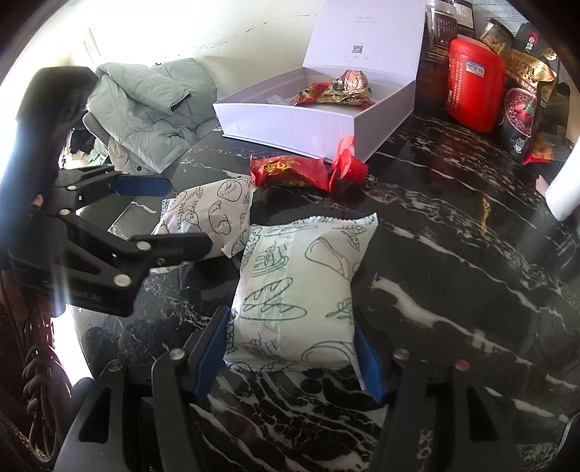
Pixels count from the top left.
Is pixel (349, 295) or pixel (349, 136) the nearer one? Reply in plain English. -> Pixel (349, 295) is nearer.
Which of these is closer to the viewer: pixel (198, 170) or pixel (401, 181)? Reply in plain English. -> Pixel (401, 181) is closest.
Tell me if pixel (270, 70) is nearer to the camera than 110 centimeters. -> yes
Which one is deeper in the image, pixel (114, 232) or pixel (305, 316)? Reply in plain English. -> Looks like pixel (114, 232).
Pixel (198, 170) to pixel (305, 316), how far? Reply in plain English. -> That's roughly 25.4 centimeters.
